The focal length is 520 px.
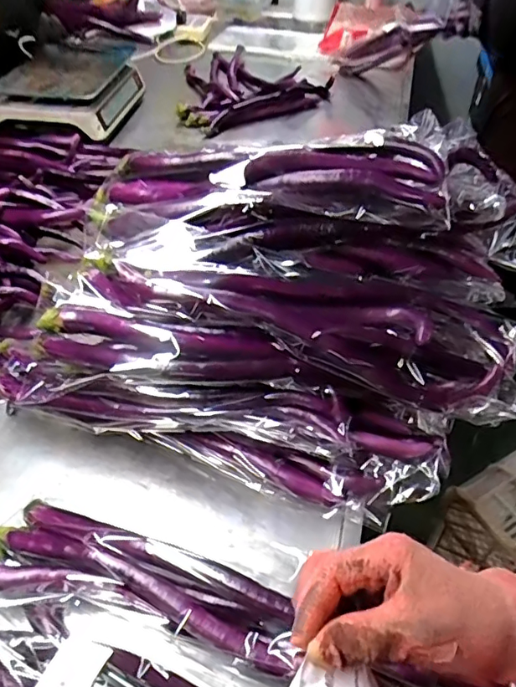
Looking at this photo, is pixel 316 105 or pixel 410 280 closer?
pixel 410 280

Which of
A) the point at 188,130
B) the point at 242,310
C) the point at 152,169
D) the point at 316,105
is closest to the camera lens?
the point at 242,310

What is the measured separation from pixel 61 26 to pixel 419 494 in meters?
1.398

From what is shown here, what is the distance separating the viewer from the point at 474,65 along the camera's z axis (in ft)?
6.515

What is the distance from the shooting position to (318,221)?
59.8 cm

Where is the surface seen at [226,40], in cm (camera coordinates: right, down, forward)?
(-11.6, -115.2, 210.5)

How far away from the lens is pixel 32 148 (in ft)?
3.925

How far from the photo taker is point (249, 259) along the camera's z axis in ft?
2.029

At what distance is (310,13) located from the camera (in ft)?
7.425

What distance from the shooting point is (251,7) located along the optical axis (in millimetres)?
2165

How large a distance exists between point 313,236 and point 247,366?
0.602 feet

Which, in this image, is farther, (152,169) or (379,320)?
(152,169)

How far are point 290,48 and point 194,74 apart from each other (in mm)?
692

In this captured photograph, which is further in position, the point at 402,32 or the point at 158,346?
the point at 402,32

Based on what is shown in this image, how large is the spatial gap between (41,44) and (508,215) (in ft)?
4.302

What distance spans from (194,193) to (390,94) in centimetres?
136.9

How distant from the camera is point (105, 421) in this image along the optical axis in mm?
615

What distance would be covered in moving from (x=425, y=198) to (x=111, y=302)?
0.355 metres

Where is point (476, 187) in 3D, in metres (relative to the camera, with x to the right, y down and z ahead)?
(0.257, -0.182, 0.619)

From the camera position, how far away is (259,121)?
1442 mm

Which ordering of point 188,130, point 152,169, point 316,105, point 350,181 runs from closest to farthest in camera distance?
point 350,181
point 152,169
point 188,130
point 316,105

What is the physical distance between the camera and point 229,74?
1.637 m

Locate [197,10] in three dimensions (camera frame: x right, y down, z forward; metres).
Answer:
(-0.230, -1.283, 2.148)
